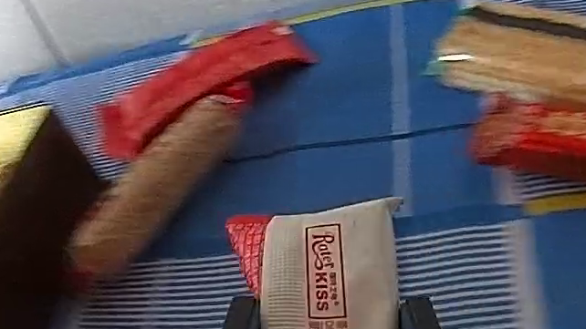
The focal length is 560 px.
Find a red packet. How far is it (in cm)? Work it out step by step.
Location: (141, 112)
Endpoints: (101, 137), (295, 34)
Apparent size = sqrt((295 - 101)^2 + (137 - 34)^2) = 220 px
Physical size ≈ 10.9 cm
Depth = focal length * physical size / apparent size = 560 * 10.9 / 220 = 27.7 cm
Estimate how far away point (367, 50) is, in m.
0.26
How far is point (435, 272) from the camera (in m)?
0.16
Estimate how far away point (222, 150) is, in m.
0.23
